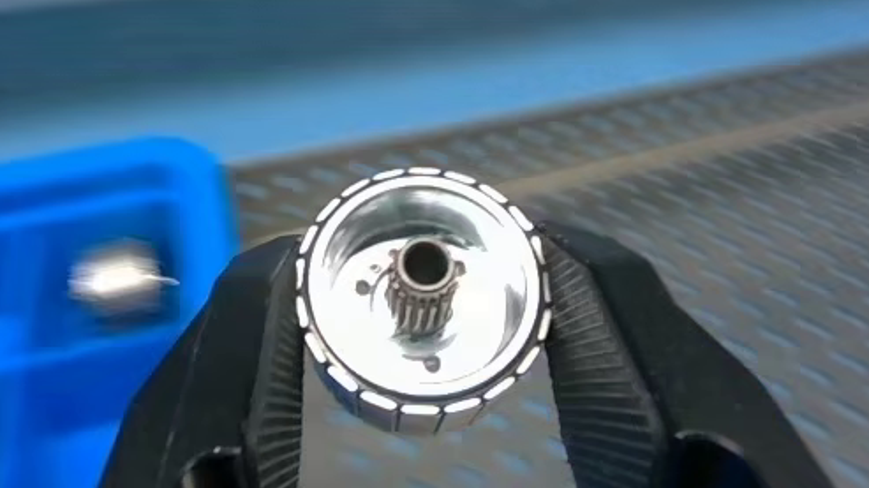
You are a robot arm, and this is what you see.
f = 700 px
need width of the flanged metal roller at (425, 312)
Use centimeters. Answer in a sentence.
The estimated width of the flanged metal roller at (425, 312) is 3.3 cm.
